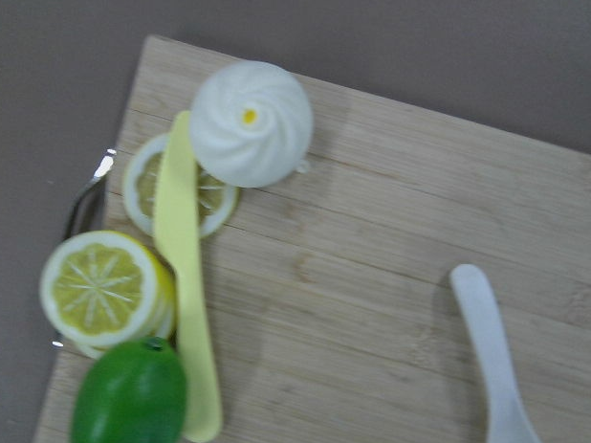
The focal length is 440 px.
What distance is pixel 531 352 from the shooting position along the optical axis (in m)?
0.245

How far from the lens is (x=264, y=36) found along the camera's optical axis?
24.8cm

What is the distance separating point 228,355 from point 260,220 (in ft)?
0.250

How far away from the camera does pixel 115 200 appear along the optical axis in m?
0.240

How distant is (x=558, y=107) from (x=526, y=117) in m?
0.018

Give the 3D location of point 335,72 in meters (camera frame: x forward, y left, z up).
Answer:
(0.249, -0.022, 0.083)

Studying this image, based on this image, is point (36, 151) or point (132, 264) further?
point (36, 151)

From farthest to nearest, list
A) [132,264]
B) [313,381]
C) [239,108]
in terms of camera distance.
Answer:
[313,381]
[132,264]
[239,108]

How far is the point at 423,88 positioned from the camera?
0.816 feet

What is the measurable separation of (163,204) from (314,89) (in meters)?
0.100

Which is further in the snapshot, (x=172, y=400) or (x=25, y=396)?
(x=25, y=396)

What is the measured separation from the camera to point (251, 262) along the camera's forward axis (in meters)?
0.242

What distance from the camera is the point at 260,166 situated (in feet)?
0.679

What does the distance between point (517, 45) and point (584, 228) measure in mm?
107

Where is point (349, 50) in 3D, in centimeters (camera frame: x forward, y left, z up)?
(24.8, -3.0, 9.5)

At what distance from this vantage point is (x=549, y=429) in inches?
9.70

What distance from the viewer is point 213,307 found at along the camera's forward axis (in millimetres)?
243

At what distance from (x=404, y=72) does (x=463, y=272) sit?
0.114 m

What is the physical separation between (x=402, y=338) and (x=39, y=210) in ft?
0.716

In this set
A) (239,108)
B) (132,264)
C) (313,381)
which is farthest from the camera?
(313,381)

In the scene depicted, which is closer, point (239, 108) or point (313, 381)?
point (239, 108)

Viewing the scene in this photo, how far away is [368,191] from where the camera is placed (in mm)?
241

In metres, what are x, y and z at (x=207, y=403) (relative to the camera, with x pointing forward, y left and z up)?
(0.236, 0.047, -0.097)
